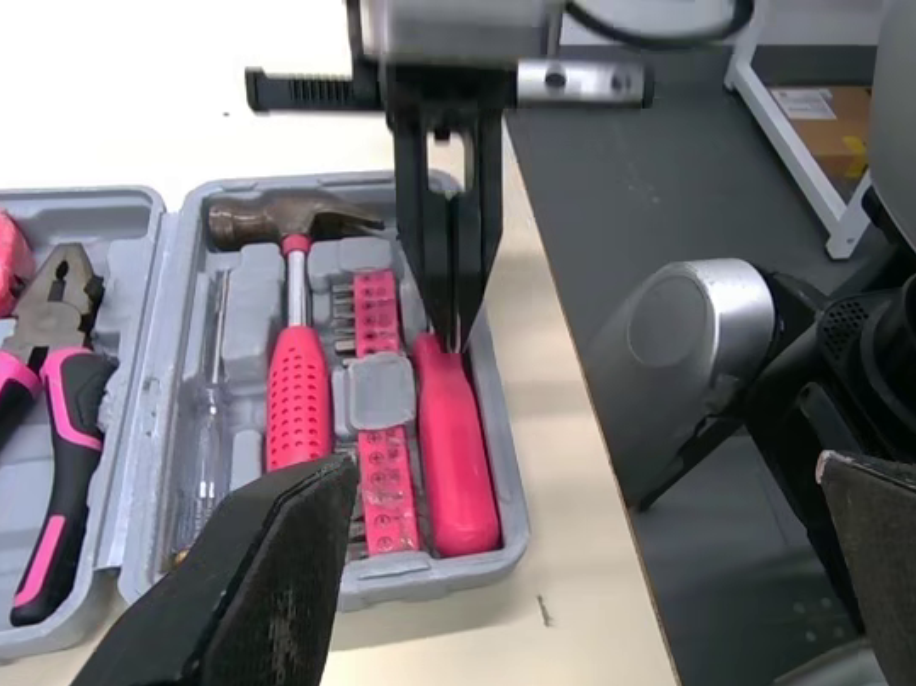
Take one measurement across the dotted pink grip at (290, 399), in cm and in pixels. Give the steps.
Physical size ≈ 2.1 cm
Opposite edges: (269, 399), (330, 399)
Apparent size = 330 - 269 = 61 px
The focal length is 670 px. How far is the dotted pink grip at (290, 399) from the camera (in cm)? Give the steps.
Distance from the camera = focal length × physical size / apparent size = 670 × 2.1 / 61 = 23.1 cm
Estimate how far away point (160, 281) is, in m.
0.257
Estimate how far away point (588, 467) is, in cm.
24.5
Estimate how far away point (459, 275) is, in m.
0.217
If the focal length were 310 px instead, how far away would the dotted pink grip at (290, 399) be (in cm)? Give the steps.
Distance from the camera = focal length × physical size / apparent size = 310 × 2.1 / 61 = 10.7 cm
